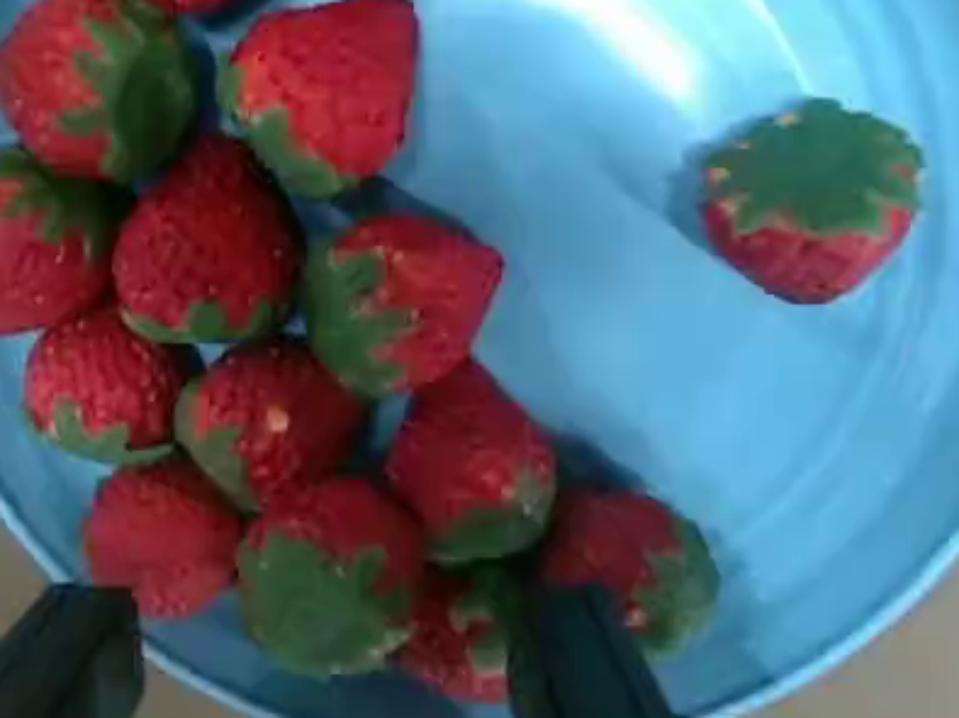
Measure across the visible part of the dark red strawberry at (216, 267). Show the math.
Physical size ~ 3.2 cm
Opposite edges: (142, 190), (273, 327)
Size in the image = sqrt((273 - 142)**2 + (327 - 190)**2) = 190 px
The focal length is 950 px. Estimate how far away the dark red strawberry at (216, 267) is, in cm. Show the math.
Depth = focal length * physical size / size in the image = 950 * 3.2 / 190 = 16.0 cm
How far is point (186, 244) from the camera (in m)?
0.156
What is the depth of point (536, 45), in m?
0.164
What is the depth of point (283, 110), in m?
0.144
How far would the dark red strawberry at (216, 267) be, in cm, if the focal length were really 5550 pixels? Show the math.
Depth = focal length * physical size / size in the image = 5550 * 3.2 / 190 = 93.5 cm
